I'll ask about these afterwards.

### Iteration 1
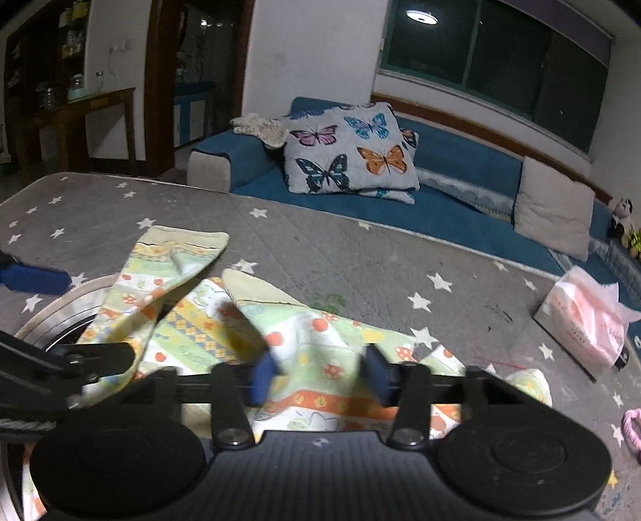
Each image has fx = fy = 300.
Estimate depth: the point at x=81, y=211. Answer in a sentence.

It's about 33.2 cm away.


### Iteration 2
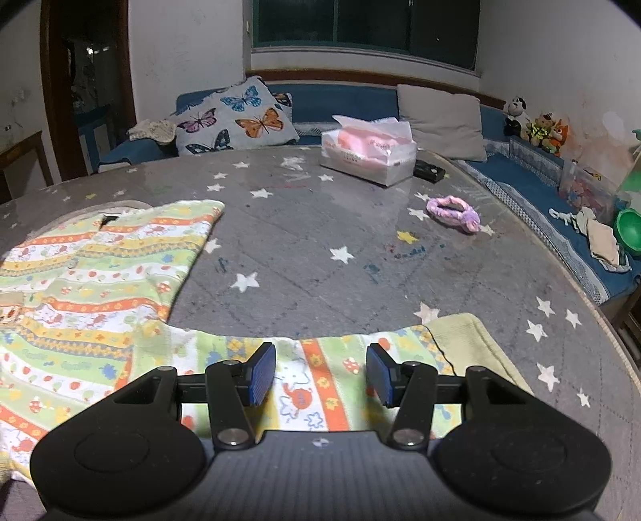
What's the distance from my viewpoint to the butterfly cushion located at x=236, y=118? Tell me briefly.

Estimated at 133.3 cm.

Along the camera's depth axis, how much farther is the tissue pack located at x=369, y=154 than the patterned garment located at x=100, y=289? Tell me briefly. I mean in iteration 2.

15.7 cm more distance.

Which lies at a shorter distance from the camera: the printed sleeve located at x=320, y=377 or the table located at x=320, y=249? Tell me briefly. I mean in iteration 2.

The printed sleeve, by the look of it.


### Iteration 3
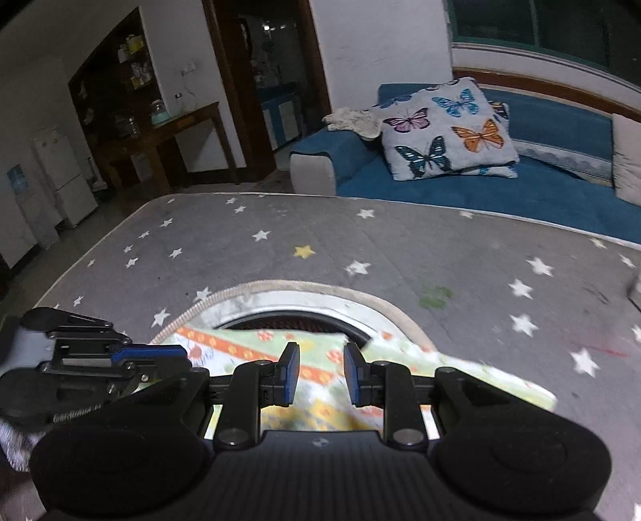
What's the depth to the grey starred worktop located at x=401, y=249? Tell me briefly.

33.2 cm, roughly.

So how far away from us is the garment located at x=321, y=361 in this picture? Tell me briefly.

Around 24.0 cm.

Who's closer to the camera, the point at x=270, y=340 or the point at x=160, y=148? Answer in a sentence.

The point at x=270, y=340 is the nearer one.


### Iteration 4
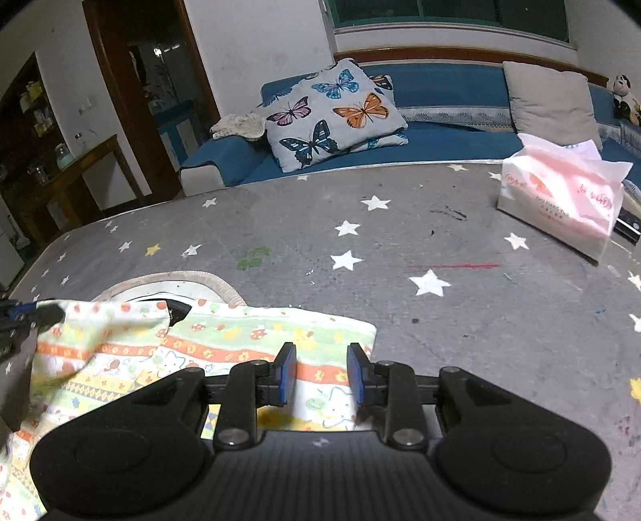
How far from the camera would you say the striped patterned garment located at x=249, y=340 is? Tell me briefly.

Close to 20.3 cm.


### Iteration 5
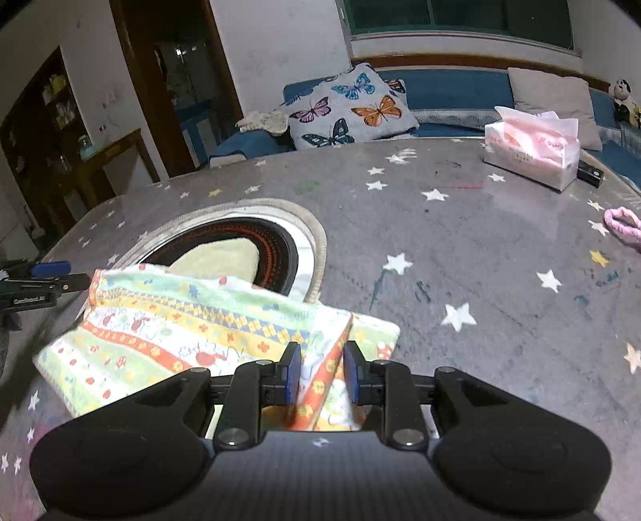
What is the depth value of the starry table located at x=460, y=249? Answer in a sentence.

It's roughly 23.0 cm from the lens.

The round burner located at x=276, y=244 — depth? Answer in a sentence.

It's about 29.3 cm away.

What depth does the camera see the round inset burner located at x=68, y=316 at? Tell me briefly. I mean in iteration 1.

Approximately 19.7 cm.

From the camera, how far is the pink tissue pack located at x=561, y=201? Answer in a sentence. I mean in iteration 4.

The camera is 18.9 cm from the pink tissue pack located at x=561, y=201.

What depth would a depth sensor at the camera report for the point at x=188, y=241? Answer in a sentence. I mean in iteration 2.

It's about 26.7 cm away.

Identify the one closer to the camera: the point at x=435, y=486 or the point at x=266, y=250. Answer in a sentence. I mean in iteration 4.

I'd say the point at x=435, y=486.

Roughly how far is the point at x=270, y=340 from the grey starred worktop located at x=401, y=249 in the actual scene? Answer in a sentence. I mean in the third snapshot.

My estimate is 17.8 cm.

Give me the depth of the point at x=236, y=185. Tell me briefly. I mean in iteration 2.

Somewhere near 39.2 cm.

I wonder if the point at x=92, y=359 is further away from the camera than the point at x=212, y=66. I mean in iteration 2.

no

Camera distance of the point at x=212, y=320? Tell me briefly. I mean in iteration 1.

Roughly 21.8 cm.

